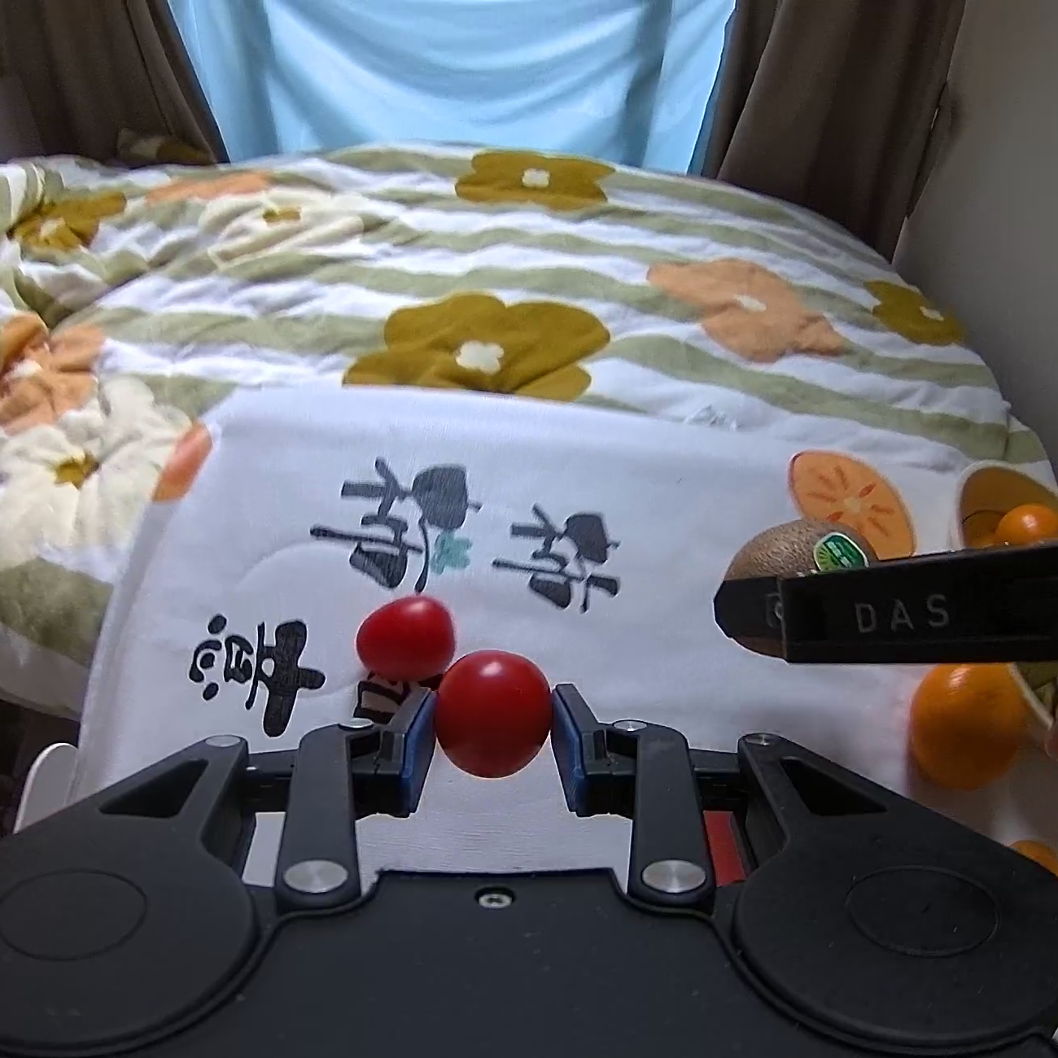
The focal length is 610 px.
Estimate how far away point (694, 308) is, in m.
0.708
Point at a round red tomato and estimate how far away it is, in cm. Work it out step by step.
Position in the image: (494, 699)
Endpoints: (493, 650), (493, 777)
Size in pixels = 777 - 650 = 127 px
True size ≈ 3.1 cm
Distance = focal length * true size / size in pixels = 610 * 3.1 / 127 = 14.9 cm
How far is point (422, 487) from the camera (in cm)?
27.1
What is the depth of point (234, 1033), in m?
0.037
